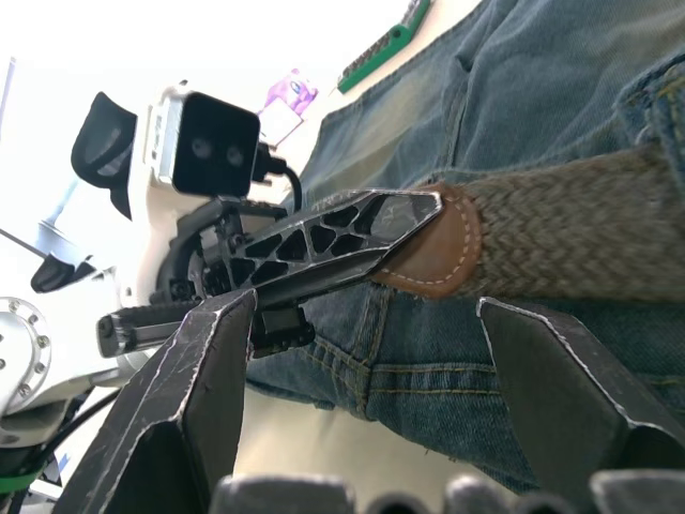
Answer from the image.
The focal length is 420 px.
> From the camera, how far is the spot at <440, 278>? Measure in millimetres. Leave out the unit.
118
> Between the spot at <627, 252> and the spot at <532, 55>, what's closest to the camera?
spot at <627, 252>
> For this image, determine the depth of the spot at <444, 179>. Measure in millimetres. Leave out the unit.
222
> Please report the distance between the lens and the spot at <533, 85>. Measure in millimetres. Leave out the unit.
221
> Give me the range from the camera to the spot at <409, 429>. Measure in millimetres. Leave out the unit.
147
> Say the depth of the spot at <537, 293>. Measure in millimetres. Leave out the unit.
112
